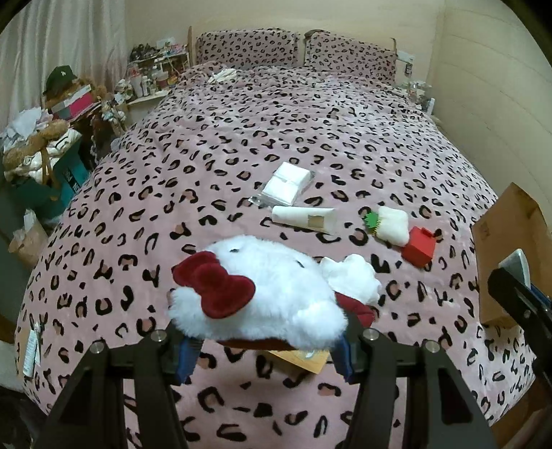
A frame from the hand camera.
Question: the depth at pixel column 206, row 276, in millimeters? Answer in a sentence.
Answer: The camera sees pixel column 206, row 276 at a depth of 71 mm.

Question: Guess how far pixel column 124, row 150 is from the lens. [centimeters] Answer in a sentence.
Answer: Relative to the camera, pixel column 124, row 150 sits at a depth of 54.7 cm.

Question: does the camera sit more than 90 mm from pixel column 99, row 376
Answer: No.

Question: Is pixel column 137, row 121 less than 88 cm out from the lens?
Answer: No.

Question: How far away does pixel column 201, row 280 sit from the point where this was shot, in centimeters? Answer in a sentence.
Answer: The range from the camera to pixel column 201, row 280 is 7.0 cm.

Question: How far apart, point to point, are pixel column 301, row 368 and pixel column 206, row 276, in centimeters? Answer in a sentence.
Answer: The segment joining pixel column 301, row 368 and pixel column 206, row 276 has a length of 24.5 cm.

